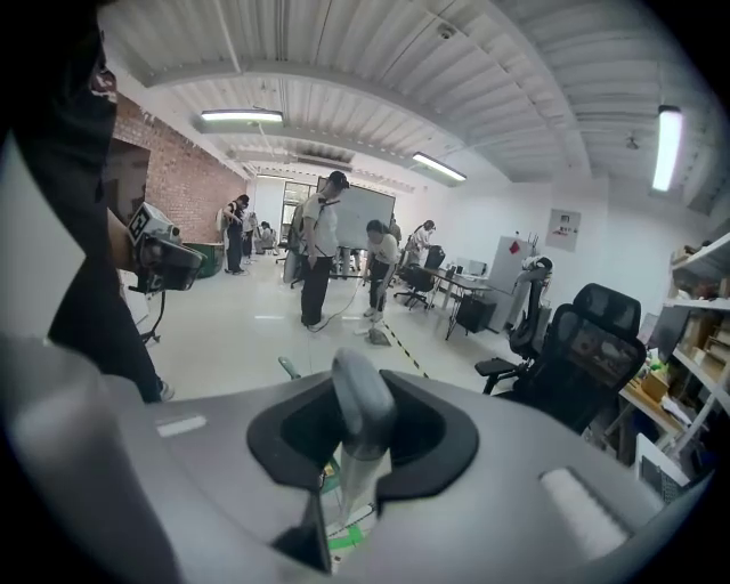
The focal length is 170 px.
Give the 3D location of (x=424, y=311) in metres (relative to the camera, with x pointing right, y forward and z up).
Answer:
(0.958, 2.846, -0.417)

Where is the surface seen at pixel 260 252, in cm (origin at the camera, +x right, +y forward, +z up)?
(-347.6, 496.6, 112.4)

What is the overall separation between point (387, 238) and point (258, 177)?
591.5 centimetres

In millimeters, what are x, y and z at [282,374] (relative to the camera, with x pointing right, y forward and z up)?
(-676, 1183, -683)

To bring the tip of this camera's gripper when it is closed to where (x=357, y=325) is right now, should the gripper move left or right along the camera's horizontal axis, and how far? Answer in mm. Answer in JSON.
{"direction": "left", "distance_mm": 131}

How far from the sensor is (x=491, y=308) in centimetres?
233.1

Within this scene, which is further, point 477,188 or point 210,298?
point 477,188

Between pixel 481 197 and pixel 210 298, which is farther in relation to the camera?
pixel 481 197

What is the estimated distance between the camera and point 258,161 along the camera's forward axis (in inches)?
138.73

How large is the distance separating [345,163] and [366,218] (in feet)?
9.276

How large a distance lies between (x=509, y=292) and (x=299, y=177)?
6633mm

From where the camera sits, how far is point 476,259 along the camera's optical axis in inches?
130.14

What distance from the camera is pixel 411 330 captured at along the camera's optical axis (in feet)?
7.180

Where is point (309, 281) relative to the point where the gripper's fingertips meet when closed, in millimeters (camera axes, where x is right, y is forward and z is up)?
(-599, 1608, 119)

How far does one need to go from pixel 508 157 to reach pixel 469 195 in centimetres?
140.8

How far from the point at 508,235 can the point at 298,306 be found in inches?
149.06

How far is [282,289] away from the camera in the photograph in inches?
108.25

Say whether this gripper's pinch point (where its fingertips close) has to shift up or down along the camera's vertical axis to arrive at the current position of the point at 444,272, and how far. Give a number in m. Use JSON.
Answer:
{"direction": "up", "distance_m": 0.299}

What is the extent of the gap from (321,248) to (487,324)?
2.755 metres

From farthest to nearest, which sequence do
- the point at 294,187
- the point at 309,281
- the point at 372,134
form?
1. the point at 294,187
2. the point at 372,134
3. the point at 309,281

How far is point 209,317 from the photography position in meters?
1.577

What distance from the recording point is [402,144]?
2.769m

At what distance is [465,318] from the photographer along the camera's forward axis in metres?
2.442

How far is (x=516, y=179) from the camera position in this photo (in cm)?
239.4

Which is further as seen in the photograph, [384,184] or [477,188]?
[384,184]

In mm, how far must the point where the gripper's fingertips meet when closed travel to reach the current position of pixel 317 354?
1565

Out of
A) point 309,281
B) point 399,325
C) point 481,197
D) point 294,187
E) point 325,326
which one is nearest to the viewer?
point 309,281
